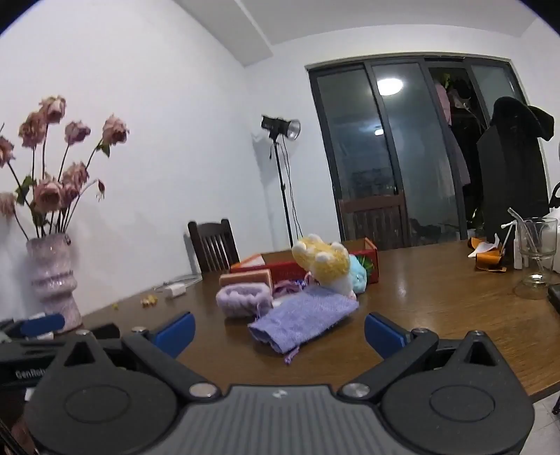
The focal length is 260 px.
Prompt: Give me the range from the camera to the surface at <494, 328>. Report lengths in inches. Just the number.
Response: 8.4

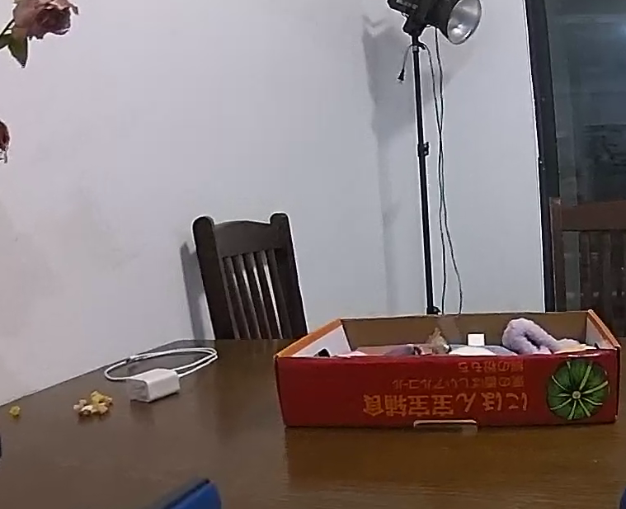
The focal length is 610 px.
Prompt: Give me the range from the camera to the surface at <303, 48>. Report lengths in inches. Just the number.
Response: 69.2

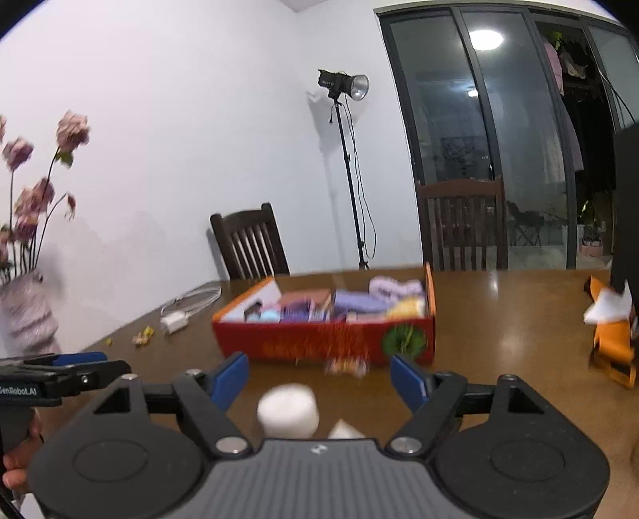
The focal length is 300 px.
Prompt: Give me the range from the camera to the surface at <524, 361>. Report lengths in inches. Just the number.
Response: 11.8

